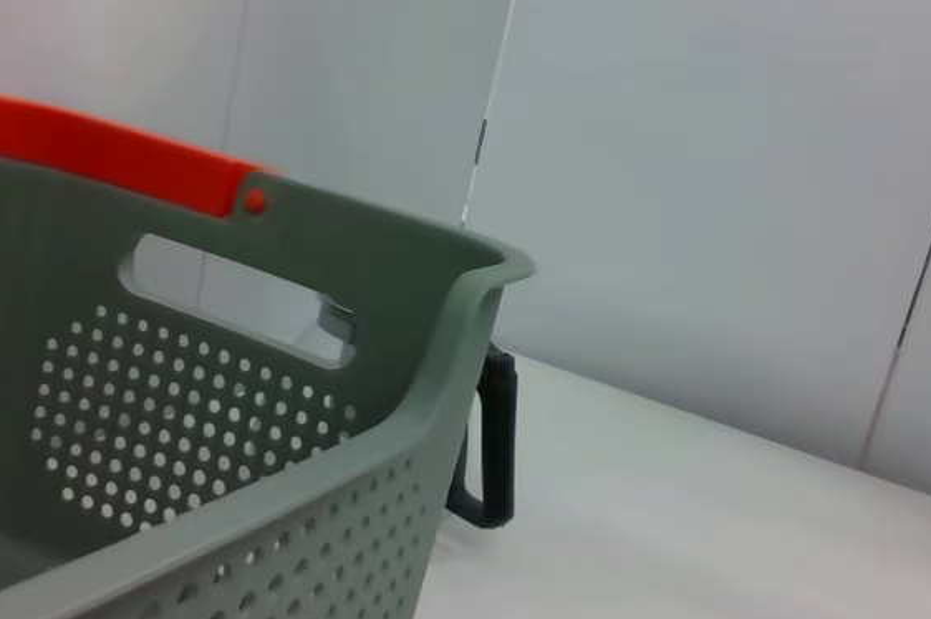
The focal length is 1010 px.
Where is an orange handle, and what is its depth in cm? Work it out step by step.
Position in the image: (77, 148)
Opposite edges: (68, 171), (80, 113)
Apparent size = sqrt((80 - 68)^2 + (171 - 113)^2) = 59 px
Actual size ≈ 2.4 cm
Distance from the camera = focal length * actual size / apparent size = 1010 * 2.4 / 59 = 41.1 cm
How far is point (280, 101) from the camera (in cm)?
65.4
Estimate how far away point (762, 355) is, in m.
0.87
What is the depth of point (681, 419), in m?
0.85
